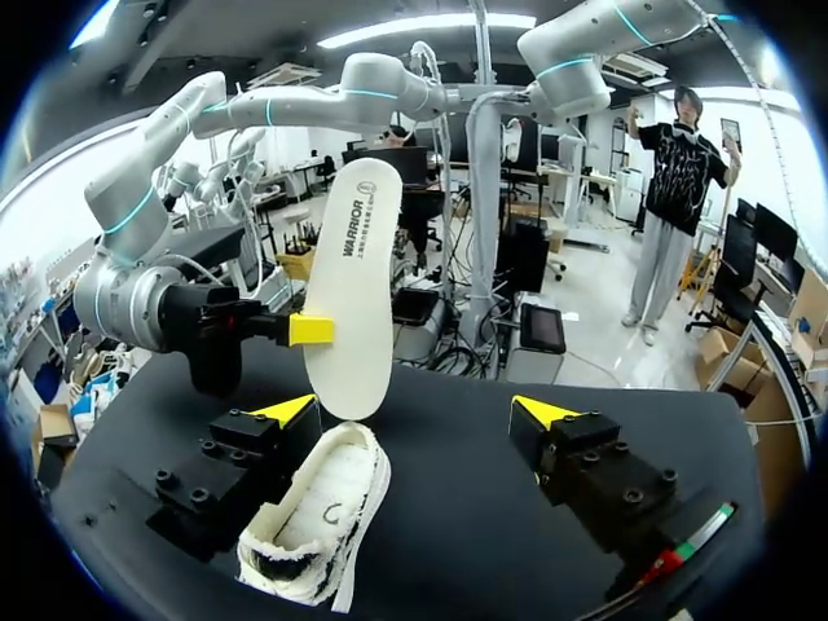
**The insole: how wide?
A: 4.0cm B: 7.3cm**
B: 7.3cm

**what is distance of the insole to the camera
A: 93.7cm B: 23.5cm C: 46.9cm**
B: 23.5cm

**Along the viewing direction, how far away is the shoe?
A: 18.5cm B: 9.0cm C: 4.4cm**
A: 18.5cm

